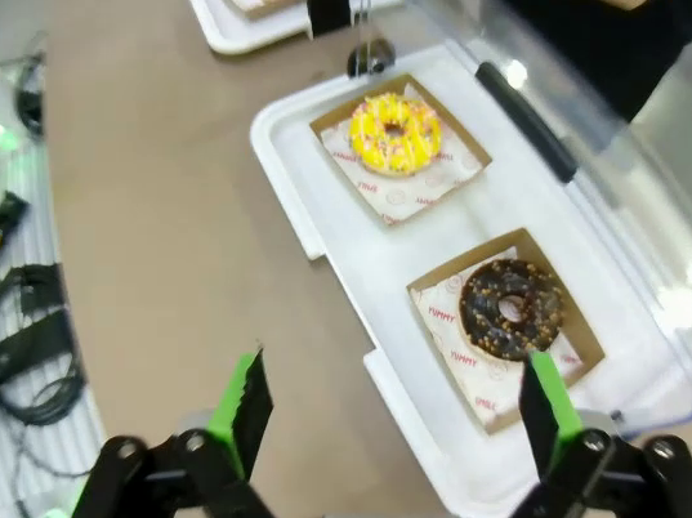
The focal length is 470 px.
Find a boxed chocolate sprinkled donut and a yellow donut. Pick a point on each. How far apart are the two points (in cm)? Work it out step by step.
Boxed chocolate sprinkled donut: pixel (496, 302), depth ≈ 39.0 cm
Yellow donut: pixel (393, 128), depth ≈ 47.4 cm
Offset in the image plane ≈ 18.8 cm
Depth offset = 47.4 − 39.0 = 8.4 cm
Total distance = √(offset in the image plane² + depth offset²) = √(18.8² + 8.4²) = 20.6 cm
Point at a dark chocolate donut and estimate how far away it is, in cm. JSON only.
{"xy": [514, 281], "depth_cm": 39.6}
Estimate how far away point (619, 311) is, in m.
0.419
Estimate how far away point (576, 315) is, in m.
0.389
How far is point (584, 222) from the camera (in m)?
0.458
